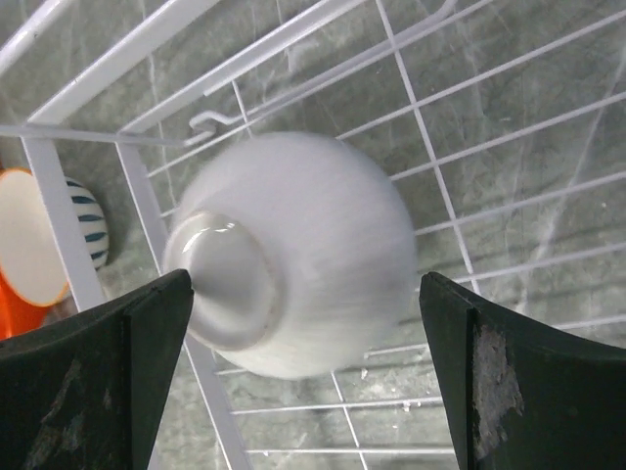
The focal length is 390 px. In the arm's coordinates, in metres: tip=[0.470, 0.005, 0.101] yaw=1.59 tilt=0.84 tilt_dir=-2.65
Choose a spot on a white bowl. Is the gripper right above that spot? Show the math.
White bowl: at (291, 237)
Going straight down, the gripper lands at: (312, 275)
Offset right in the image ≈ -0.001 m
Offset up in the image ≈ 0.017 m
Image right, in the arm's axes = (cos(yaw), sin(yaw)) = (cos(1.59), sin(1.59)) = (-0.019, 1.000)
Image up, in the arm's axes = (-sin(yaw), cos(yaw)) = (-1.000, -0.019)
Move = offset right × image right + offset up × image up = -0.001 × (-0.019, 1.000) + 0.017 × (-1.000, -0.019) = (-0.017, -0.001) m
Goal = tip + move = (0.470, 0.005) + (-0.017, -0.001) = (0.453, 0.004) m
Distance to move = √((-0.017)² + (-0.001)²) = 0.017 m
Lined up (within 0.02 m)? 0.017 < 0.02, so yes
